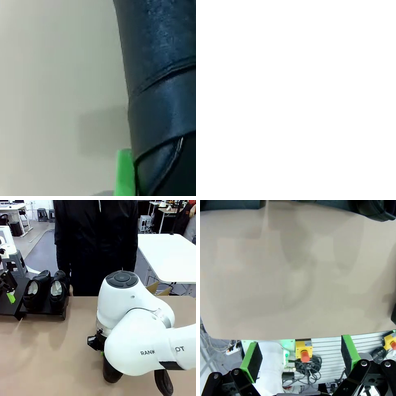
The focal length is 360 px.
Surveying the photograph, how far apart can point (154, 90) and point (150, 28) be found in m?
0.022

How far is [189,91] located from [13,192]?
0.189 m

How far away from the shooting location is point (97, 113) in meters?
0.225

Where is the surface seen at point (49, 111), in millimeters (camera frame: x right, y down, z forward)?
(-31, 9, 231)

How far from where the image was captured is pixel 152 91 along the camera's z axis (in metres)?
0.115

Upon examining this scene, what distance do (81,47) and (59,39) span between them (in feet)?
0.047

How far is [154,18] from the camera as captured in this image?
0.385 feet

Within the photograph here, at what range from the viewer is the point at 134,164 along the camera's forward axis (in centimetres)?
12.0

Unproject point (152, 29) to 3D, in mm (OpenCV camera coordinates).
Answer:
(18, -23, 118)

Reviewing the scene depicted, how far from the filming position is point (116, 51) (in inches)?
8.34

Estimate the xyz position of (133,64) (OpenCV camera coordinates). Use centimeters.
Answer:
(1.2, -1.2, 12.4)

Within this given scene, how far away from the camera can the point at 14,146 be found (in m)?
0.243

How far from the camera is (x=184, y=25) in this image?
0.363 ft

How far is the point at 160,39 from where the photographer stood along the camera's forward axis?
115mm

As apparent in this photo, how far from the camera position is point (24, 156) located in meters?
0.244
